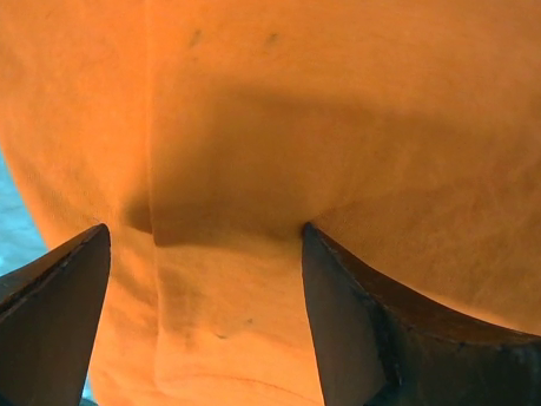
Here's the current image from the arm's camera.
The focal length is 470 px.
Prompt: My fingers vs the orange cloth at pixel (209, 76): how far apart, left to right?
Response: For the orange cloth: 0.2 centimeters to the right.

Prompt: how far ahead along the gripper direction is the orange cloth
Response: 2.0 centimeters.

